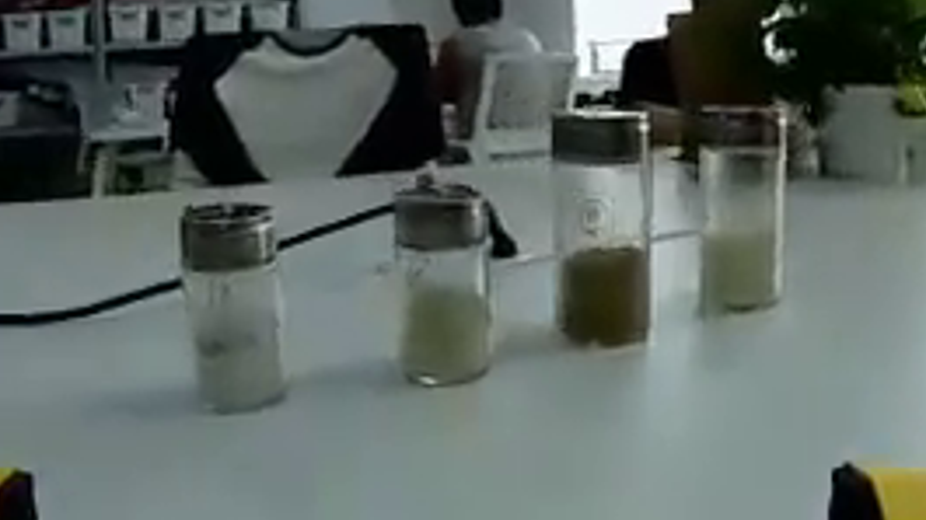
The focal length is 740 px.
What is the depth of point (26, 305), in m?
0.452
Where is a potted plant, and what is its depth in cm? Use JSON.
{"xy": [871, 29], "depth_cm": 85.5}
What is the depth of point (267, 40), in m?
1.274
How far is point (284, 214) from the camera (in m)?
0.833
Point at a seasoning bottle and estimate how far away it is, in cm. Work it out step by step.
Location: (232, 291)
Edges: (187, 308), (282, 304)
Span in pixels = sqrt((282 - 187)^2 + (308 - 304)^2) = 95 px
Real span ≈ 4.2 cm
Distance from the camera = focal length * real span / span in pixels = 740 * 4.2 / 95 = 32.7 cm
